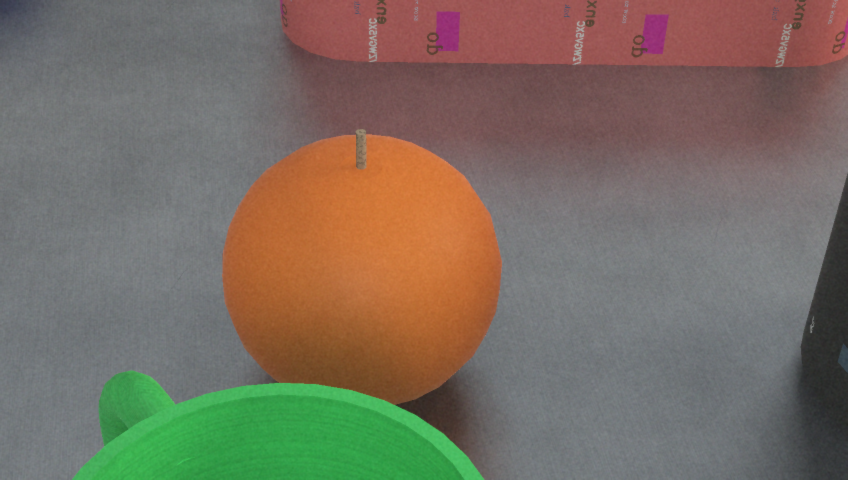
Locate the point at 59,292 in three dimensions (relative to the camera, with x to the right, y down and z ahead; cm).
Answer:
(-10.6, 1.5, 37.9)

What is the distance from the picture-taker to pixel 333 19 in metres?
0.472

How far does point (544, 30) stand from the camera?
47.4 cm

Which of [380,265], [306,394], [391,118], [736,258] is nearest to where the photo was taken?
[306,394]

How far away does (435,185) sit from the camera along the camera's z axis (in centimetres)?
31.8

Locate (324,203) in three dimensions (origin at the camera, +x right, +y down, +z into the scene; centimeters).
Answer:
(-2.4, -0.9, 30.9)

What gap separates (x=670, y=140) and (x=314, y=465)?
0.236 meters

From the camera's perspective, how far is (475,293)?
31.7 centimetres

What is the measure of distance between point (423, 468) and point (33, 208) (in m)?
0.219

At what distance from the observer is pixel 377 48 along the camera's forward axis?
0.478 m

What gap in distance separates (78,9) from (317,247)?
0.248 meters

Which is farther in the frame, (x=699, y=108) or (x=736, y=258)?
(x=699, y=108)

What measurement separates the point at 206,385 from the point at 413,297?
76 mm

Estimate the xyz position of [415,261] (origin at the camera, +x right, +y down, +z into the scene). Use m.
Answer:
(-0.002, 0.005, 0.306)

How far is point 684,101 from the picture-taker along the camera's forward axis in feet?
1.526

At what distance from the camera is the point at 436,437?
230mm

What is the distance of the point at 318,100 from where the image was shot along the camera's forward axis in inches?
18.14

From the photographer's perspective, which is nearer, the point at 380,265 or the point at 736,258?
the point at 380,265

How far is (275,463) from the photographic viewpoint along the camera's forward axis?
9.78 inches

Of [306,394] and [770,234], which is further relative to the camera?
[770,234]

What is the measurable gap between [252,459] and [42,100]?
25.0 cm

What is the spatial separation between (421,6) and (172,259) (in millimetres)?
139

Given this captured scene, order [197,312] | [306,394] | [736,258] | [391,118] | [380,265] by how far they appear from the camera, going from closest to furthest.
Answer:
[306,394] → [380,265] → [197,312] → [736,258] → [391,118]
